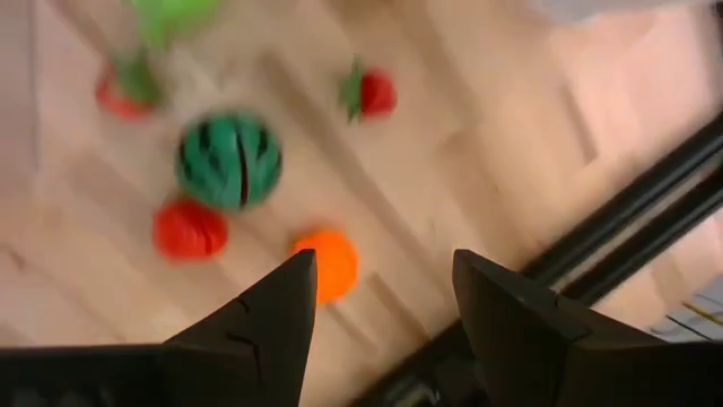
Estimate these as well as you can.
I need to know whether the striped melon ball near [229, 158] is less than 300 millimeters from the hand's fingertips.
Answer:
Yes
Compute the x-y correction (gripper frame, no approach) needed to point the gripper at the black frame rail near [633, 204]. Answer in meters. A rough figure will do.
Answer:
Right: 0.24 meters and down: 0.07 meters
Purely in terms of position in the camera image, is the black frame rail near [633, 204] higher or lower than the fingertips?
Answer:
Higher
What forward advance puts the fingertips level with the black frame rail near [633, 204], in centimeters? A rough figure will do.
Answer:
22 centimeters
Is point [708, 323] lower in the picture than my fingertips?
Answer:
Yes
